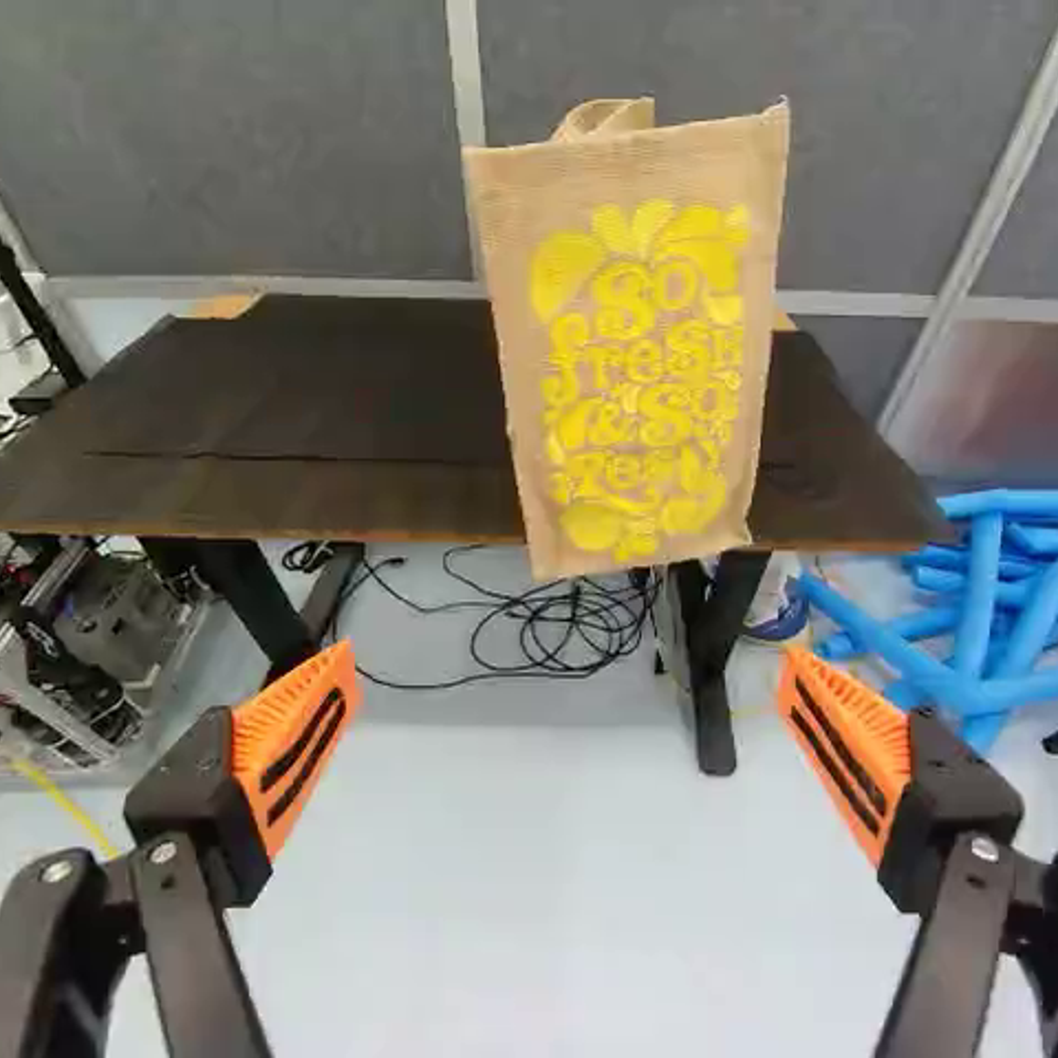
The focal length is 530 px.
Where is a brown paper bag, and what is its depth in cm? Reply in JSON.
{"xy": [629, 232], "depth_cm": 35.9}
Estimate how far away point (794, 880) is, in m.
0.903
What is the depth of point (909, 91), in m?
0.816
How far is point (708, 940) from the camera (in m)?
0.840
